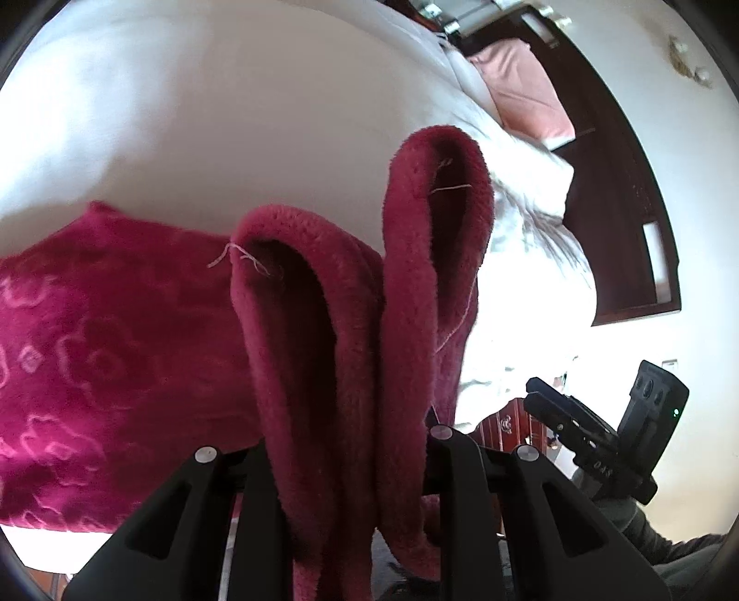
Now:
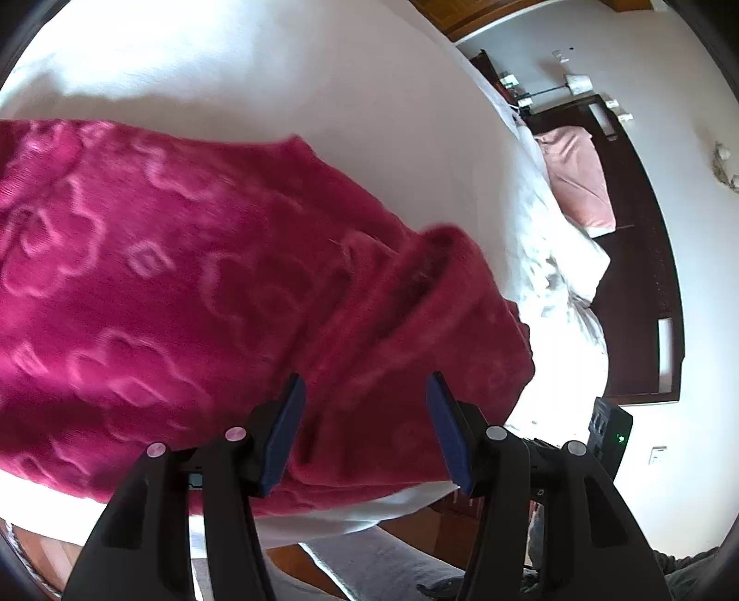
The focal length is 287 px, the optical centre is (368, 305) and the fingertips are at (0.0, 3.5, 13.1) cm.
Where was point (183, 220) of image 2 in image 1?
[36, 322]
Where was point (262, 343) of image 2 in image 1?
[107, 398]
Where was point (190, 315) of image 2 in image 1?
[63, 389]
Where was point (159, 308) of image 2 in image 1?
[46, 390]
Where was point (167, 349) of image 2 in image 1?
[60, 418]
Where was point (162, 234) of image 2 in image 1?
[31, 337]
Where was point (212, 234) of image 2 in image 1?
[54, 324]
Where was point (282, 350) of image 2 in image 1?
[121, 399]
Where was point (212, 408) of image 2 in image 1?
[104, 450]
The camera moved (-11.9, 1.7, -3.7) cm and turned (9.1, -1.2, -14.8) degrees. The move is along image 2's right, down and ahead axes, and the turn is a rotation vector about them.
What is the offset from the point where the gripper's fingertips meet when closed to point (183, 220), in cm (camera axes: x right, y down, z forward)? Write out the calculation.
In image 1: (36, 322)
Lens distortion: too large to triangulate
Depth by eye ≈ 11.8 cm
Right of the camera ≈ -9.4 cm
Down from the camera ≈ -4.3 cm
From the fingertips = (right, down, depth) - fingertips = (-9.4, -4.3, 11.8) - (0.0, 3.5, 13.1) = (-9.4, -7.8, -1.3) cm
Between the fingers? no
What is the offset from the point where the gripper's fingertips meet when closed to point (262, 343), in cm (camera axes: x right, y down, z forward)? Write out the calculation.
In image 1: (107, 398)
Lens distortion: too large to triangulate
Depth by eye ≈ 13.8 cm
Right of the camera ≈ -5.4 cm
Down from the camera ≈ 1.9 cm
From the fingertips = (right, down, depth) - fingertips = (-5.4, 1.9, 13.8) - (0.0, 3.5, 13.1) = (-5.4, -1.6, 0.7) cm
Between the fingers? no
